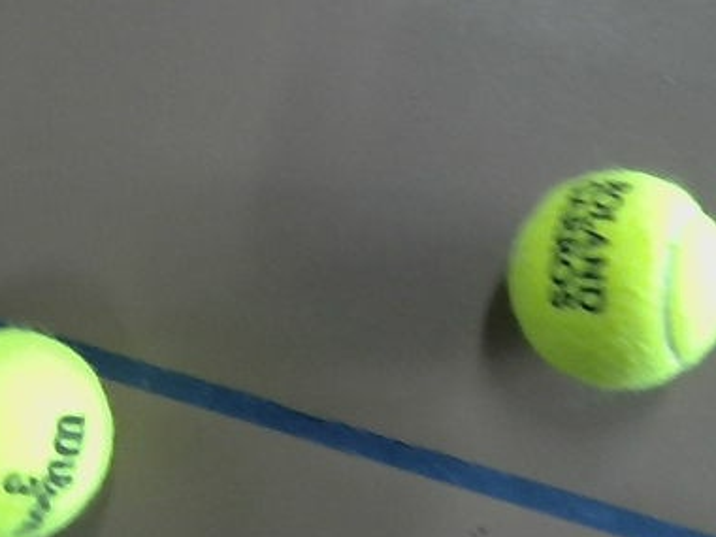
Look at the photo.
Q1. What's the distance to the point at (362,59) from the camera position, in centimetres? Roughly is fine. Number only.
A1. 32

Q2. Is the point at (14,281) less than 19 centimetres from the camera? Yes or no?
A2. no

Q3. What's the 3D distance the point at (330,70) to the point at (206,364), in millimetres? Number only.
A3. 118

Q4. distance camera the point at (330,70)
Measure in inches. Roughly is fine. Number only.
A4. 13

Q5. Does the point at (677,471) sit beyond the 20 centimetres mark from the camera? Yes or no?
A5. yes

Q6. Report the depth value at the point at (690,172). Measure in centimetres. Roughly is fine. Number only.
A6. 31

